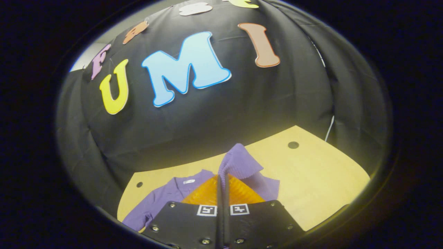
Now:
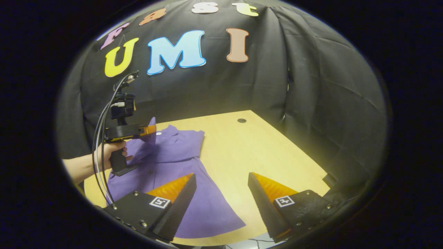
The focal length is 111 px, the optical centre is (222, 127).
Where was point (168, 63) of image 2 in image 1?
[177, 86]
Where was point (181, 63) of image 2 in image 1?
[196, 83]
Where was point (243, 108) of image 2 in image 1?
[287, 125]
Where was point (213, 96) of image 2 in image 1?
[252, 120]
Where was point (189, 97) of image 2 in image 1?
[221, 127]
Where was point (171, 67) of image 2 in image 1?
[183, 91]
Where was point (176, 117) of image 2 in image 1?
[208, 154]
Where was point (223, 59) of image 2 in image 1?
[252, 66]
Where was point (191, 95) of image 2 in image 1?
[224, 125]
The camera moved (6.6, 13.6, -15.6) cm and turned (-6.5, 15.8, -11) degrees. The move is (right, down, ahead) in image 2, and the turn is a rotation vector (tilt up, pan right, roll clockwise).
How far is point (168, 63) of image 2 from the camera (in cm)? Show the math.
In image 1: (177, 86)
Lens distortion: too large to triangulate
Estimated depth ≈ 46.2 cm
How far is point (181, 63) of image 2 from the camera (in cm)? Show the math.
In image 1: (196, 83)
Lens distortion: too large to triangulate
Estimated depth ≈ 48.5 cm
